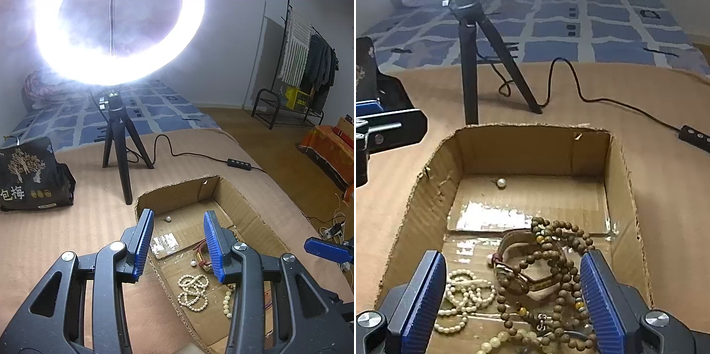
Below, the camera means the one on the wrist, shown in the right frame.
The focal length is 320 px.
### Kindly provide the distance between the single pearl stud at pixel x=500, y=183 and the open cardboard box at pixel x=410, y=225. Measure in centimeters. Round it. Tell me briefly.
roughly 11 cm

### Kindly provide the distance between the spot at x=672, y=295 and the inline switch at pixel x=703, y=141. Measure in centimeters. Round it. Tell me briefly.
roughly 21 cm

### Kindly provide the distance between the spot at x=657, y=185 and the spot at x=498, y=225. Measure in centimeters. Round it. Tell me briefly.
roughly 18 cm

